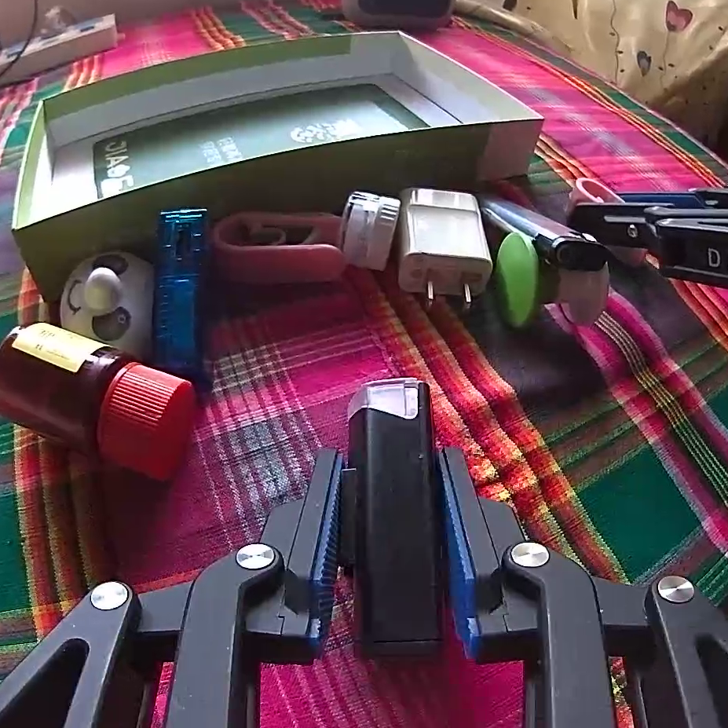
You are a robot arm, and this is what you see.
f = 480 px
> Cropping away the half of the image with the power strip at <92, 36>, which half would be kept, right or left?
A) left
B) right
B
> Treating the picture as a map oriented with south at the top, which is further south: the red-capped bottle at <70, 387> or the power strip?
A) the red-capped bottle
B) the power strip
B
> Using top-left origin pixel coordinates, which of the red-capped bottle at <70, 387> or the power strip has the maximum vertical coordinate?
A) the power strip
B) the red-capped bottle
B
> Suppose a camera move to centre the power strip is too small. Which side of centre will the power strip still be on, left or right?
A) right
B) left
B
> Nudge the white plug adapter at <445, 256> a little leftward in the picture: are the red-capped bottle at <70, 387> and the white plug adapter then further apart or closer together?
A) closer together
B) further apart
A
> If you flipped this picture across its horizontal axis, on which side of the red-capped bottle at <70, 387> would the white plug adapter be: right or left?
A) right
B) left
A
